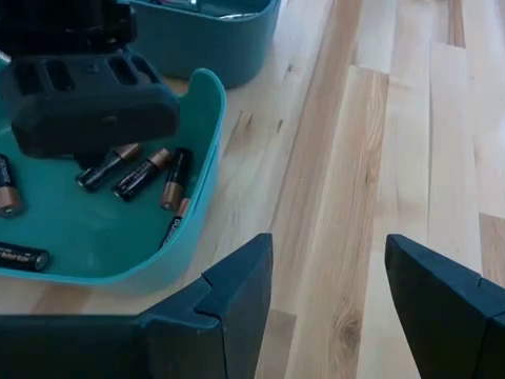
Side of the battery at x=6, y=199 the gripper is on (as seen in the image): right
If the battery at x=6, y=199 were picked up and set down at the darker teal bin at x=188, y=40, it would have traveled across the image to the right.
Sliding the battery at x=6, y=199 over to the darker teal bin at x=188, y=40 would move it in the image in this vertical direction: up.
